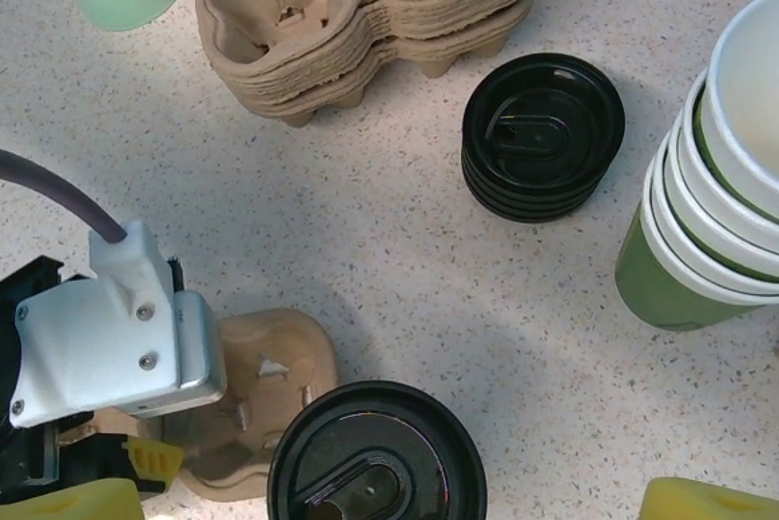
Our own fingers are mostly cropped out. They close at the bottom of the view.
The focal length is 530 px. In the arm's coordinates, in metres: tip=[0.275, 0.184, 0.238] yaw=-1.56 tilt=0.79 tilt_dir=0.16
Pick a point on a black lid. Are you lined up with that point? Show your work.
Black lid: at (377, 496)
Where the gripper would land, going straight down: (432, 493)
Error right in the picture ~ -0.021 m
Error up in the picture ~ -0.001 m
Picture right, in the arm's axes = (cos(yaw), sin(yaw)) = (cos(-1.56), sin(-1.56)) = (0.011, -1.000)
Picture up, in the arm's axes = (-sin(yaw), cos(yaw)) = (1.000, 0.011)
Move = error right * picture right + error up * picture up = -0.021 * (0.011, -1.000) + (-0.001) * (1.000, 0.011) = (-0.001, 0.021) m
New position = tip + move = (0.275, 0.184) + (-0.001, 0.021) = (0.274, 0.205) m
Distance to move = sqrt((-0.001)**2 + 0.021**2) = 0.021 m
Lined up (within 0.02 m)? 0.021 >= 0.02, so no
